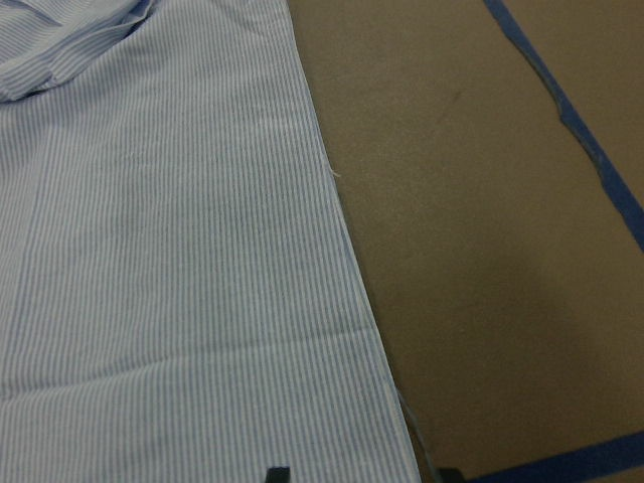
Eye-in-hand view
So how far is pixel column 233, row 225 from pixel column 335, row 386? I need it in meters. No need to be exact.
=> 0.09 meters.
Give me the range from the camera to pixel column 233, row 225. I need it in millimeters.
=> 221 millimeters.
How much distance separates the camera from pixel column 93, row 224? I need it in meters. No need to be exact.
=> 0.23 meters.
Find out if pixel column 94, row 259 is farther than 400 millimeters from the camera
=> No.
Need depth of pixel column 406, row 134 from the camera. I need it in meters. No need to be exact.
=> 0.24 meters.
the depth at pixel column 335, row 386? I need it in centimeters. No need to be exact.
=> 18 centimeters.
